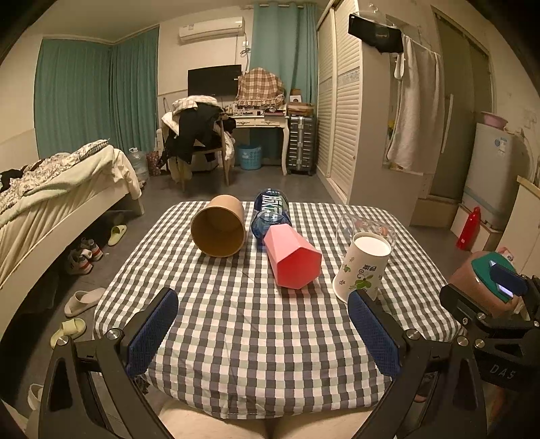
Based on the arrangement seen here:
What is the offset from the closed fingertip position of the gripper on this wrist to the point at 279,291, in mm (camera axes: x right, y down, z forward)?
(23, 47, 143)

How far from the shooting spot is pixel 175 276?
29.1 centimetres

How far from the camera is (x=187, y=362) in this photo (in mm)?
177

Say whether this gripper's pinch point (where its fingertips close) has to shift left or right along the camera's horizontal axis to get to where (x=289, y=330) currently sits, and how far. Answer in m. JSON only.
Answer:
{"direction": "right", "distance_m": 0.032}

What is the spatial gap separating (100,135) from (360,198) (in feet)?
11.885

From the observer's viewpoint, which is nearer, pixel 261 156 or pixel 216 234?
pixel 216 234

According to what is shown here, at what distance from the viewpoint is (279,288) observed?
0.911 feet

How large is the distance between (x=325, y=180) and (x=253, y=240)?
1881 mm

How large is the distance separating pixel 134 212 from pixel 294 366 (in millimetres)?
1811

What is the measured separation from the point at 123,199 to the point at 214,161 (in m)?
1.288

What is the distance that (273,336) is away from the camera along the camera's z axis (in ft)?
0.699

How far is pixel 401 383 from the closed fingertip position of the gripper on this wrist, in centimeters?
10.1

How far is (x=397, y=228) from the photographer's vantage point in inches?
16.56

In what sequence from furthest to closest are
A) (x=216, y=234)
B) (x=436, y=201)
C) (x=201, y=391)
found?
(x=436, y=201), (x=216, y=234), (x=201, y=391)

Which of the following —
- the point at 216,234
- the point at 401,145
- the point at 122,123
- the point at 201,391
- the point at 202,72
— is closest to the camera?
the point at 201,391

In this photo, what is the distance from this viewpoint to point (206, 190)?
2.012m

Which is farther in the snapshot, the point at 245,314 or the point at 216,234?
the point at 216,234

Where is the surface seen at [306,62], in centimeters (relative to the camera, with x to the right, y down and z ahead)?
(56.2, -216.0, 197.7)

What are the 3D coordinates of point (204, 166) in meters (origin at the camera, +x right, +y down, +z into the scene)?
(-0.707, -0.786, 2.392)

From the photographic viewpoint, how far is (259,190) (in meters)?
1.990

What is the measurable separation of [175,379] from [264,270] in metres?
0.198

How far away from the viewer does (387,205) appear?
133.3 cm

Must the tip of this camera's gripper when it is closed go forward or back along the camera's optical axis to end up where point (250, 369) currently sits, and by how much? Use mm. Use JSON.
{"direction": "forward", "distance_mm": 46}

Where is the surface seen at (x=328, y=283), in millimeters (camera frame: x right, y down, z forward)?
(96, 76, 285)

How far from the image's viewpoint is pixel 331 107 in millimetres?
1644

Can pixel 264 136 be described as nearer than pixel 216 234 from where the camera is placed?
No

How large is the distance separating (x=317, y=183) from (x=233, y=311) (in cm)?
213.8
